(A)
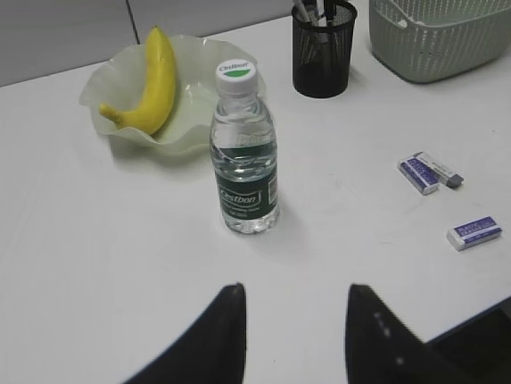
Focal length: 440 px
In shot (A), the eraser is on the right.
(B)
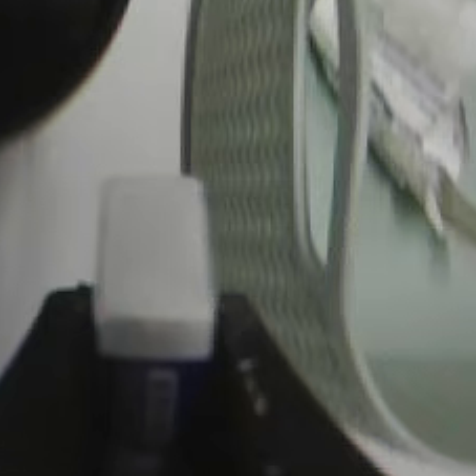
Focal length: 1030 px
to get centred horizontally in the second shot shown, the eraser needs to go right.
